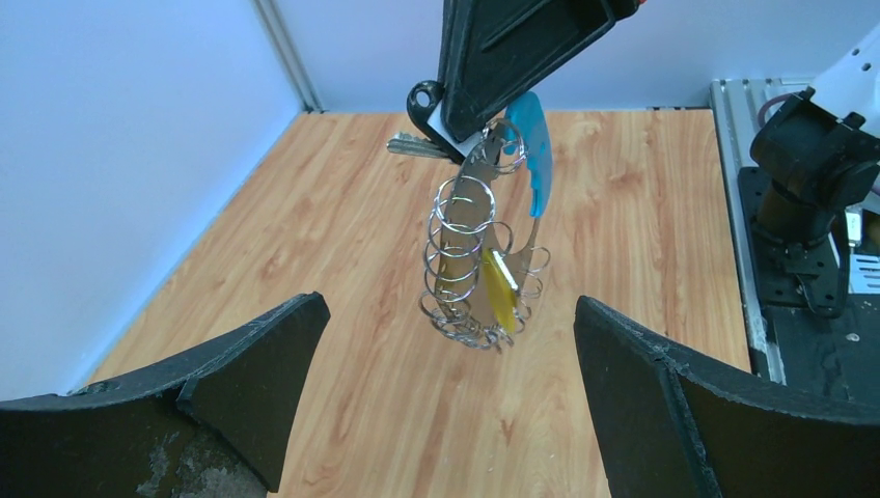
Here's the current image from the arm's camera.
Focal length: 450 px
Relative to my fingers, the yellow-tagged key is on my right.
In the gripper's forward direction, the gap from the tips to the bright blue strap measures 10 cm.
The lateral move that lines the hand up with the bright blue strap is 4 cm to the right.
Seen from the camera, the yellow-tagged key lies at a depth of 18 cm.
